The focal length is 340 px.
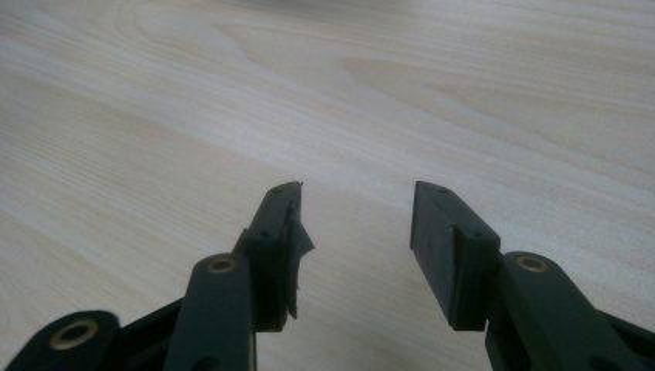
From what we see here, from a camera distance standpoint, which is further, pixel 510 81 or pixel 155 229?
pixel 155 229

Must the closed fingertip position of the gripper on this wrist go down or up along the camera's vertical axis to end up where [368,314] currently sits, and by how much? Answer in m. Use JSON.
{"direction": "down", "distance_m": 0.046}

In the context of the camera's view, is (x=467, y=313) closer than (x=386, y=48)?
Yes

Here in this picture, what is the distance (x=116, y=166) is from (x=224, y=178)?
6.9 centimetres

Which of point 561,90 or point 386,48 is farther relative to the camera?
point 386,48

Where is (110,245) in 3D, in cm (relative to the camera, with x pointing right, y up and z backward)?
(-11.2, -3.1, -17.3)

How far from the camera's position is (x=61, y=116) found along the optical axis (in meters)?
0.206

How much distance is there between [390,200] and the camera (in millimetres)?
147

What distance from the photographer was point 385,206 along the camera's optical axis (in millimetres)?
146

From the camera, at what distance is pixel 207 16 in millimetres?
200

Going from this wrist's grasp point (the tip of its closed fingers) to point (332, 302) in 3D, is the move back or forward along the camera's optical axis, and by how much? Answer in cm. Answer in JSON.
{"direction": "forward", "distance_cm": 2.8}

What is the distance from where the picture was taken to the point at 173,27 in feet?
0.671

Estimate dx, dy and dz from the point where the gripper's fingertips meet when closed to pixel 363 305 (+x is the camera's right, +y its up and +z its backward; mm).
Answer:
(6, -43, -25)

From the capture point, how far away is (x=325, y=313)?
0.459 ft

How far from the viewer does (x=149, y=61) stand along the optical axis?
0.662 feet

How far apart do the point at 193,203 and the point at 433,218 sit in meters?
0.124

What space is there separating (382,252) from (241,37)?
0.465 ft

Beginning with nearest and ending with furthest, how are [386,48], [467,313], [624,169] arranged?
[467,313]
[624,169]
[386,48]

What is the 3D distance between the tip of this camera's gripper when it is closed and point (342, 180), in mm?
43

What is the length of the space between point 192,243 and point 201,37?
0.395 ft

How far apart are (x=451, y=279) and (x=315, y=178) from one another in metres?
0.091

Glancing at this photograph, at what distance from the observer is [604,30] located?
14.4cm

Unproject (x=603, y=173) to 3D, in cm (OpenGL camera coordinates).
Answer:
(10.8, 0.4, -13.0)

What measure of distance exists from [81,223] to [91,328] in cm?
15.6

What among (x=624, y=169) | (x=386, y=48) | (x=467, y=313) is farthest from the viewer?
(x=386, y=48)

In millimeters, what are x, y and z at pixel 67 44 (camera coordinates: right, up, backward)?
(-174, 94, -223)

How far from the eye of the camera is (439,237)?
0.085 metres
